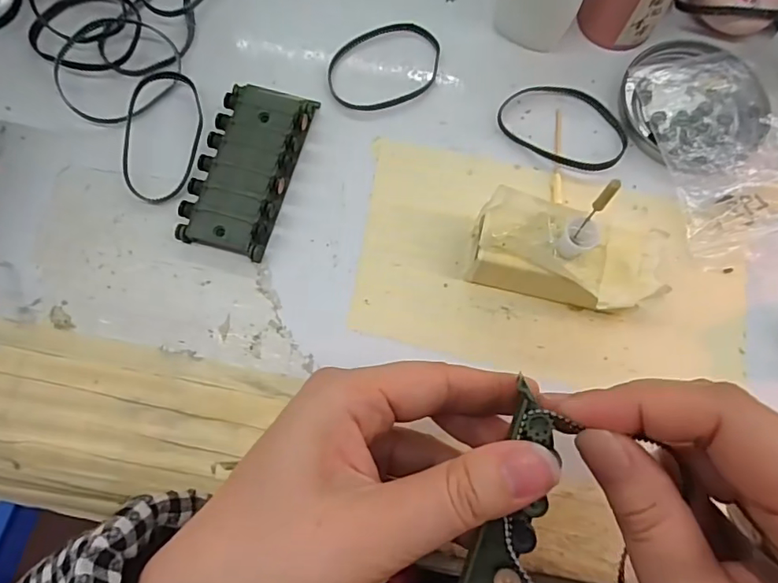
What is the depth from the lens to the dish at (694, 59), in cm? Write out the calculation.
Opposite edges: (626, 127), (751, 68)
Physical size parallel to the image plane ≈ 7.6 cm
Size in the image = √((751 − 626)² + (127 − 68)²) = 138 px
Focal length ≈ 520 px
Distance from the camera = focal length × physical size / size in the image = 520 × 7.6 / 138 = 28.6 cm
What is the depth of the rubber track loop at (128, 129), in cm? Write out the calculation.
Opposite edges: (169, 71), (156, 204)
Physical size parallel to the image plane ≈ 7.0 cm
Size in the image = √((169 − 156)² + (204 − 71)²) = 134 px
Distance from the camera = focal length × physical size / size in the image = 520 × 7.0 / 134 = 27.2 cm
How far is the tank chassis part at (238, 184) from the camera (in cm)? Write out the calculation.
Opposite edges: (274, 90), (215, 247)
Physical size parallel to the image plane ≈ 8.6 cm
Size in the image = √((274 − 215)² + (247 − 90)²) = 168 px
Distance from the camera = focal length × physical size / size in the image = 520 × 8.6 / 168 = 26.6 cm
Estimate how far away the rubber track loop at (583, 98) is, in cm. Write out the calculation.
Opposite edges: (506, 98), (622, 157)
Physical size parallel to the image plane ≈ 7.2 cm
Size in the image = √((622 − 506)² + (157 − 98)²) = 130 px
Distance from the camera = focal length × physical size / size in the image = 520 × 7.2 / 130 = 28.8 cm
